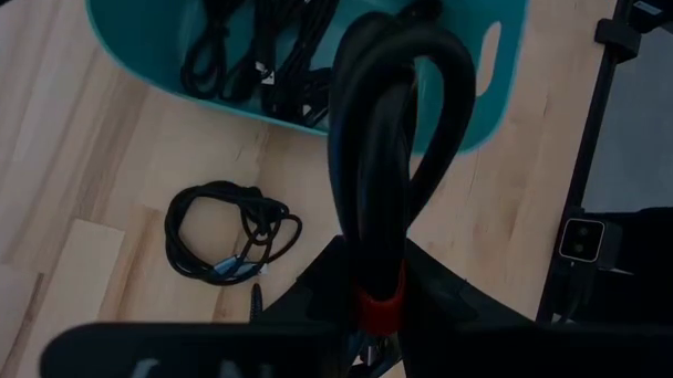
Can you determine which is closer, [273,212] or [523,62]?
[273,212]

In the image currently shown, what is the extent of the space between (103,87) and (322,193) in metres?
0.216

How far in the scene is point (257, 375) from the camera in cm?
3.5

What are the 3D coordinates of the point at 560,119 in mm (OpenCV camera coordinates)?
(259, -80, 408)

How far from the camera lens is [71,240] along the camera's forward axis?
0.307 metres

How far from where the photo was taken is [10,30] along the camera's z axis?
0.997 feet

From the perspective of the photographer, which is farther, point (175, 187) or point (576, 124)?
point (576, 124)

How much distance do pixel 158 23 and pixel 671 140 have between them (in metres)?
1.846

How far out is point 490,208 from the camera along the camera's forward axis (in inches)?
15.22

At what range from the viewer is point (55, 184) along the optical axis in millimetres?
306

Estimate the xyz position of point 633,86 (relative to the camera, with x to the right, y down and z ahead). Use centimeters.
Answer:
(115.5, -39.8, 136.6)

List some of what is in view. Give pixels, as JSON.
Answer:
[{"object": "red band", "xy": [379, 308]}]

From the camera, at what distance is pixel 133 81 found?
1.055 ft

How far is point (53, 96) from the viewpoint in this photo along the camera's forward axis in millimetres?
308

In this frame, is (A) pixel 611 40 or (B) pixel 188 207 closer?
(B) pixel 188 207

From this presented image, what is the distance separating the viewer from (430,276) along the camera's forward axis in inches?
3.03

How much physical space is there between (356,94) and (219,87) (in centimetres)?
28.5

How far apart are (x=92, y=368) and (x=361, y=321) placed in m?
0.061
